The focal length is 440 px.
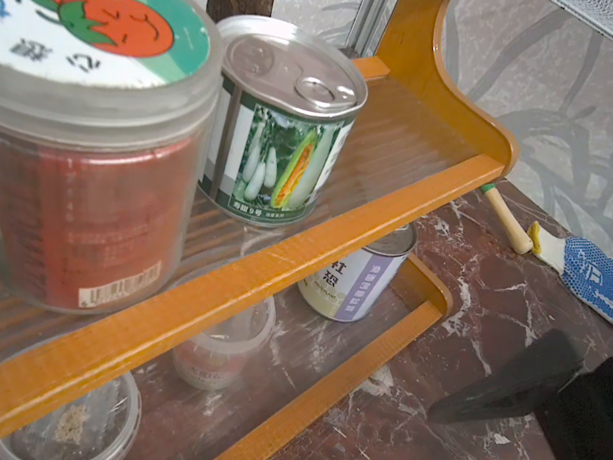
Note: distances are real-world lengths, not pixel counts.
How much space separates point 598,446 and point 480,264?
324 mm

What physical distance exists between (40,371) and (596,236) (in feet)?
2.636

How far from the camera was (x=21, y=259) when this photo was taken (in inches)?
5.40

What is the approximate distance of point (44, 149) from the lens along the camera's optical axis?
11.0 cm

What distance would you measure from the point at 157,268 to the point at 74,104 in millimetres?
75

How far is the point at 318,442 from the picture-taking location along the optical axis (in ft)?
1.042

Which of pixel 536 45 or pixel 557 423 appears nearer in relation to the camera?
pixel 557 423

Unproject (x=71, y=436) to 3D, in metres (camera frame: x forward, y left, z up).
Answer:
(0.190, 0.113, -0.092)

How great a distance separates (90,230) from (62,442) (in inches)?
4.67

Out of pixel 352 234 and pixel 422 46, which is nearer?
pixel 352 234

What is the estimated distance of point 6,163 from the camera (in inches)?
4.48

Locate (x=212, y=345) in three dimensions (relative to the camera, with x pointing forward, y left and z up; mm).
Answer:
(250, 57, -65)

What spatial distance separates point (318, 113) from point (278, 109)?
0.017m

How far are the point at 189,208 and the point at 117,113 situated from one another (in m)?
0.061

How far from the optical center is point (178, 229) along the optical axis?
6.48 inches

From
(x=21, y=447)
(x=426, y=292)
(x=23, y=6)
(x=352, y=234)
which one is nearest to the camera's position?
(x=23, y=6)

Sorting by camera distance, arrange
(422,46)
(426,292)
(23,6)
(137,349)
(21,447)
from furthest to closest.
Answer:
(426,292) > (422,46) > (21,447) > (137,349) > (23,6)

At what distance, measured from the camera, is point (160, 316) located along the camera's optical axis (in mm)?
161

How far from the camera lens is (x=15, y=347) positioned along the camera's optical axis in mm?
137

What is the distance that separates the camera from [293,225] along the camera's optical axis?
23.1 cm

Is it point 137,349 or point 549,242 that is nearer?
point 137,349

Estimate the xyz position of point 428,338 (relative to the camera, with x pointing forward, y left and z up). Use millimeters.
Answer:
(432, -118, -102)

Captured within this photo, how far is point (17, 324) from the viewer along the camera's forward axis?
0.468 ft
